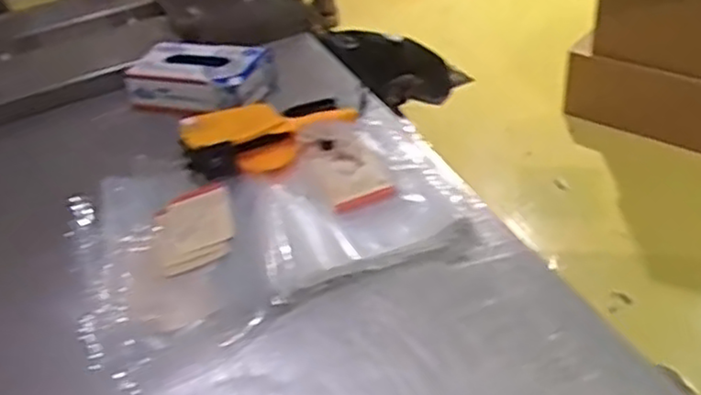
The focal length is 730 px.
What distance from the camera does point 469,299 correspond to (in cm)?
86.7

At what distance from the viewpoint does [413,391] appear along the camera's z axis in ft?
2.596

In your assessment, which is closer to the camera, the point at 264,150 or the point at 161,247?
the point at 161,247

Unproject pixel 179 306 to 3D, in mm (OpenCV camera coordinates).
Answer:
(-211, 134, 901)

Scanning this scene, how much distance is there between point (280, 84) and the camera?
1318 millimetres

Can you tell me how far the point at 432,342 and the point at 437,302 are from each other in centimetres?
5.2

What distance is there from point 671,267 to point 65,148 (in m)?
1.737

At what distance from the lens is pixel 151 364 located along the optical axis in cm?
84.4

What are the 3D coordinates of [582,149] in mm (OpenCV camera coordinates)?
(781, -162, 2458)

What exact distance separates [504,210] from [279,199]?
134.1cm

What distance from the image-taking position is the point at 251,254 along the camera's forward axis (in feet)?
3.063

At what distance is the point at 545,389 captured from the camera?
777 mm

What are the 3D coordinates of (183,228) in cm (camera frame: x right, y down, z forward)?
(-23.6, 4.3, 102.7)

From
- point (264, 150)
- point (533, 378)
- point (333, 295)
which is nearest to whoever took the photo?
point (533, 378)

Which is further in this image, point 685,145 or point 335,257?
point 685,145

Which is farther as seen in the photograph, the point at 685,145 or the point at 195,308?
the point at 685,145

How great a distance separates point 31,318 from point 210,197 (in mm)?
294

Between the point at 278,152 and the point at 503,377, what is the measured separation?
49.2cm

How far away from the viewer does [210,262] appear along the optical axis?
955 millimetres

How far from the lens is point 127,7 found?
1.563 m

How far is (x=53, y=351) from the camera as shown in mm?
867

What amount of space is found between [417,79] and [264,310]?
35.40 inches

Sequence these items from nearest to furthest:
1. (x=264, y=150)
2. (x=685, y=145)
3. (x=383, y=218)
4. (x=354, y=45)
(x=383, y=218)
(x=264, y=150)
(x=354, y=45)
(x=685, y=145)
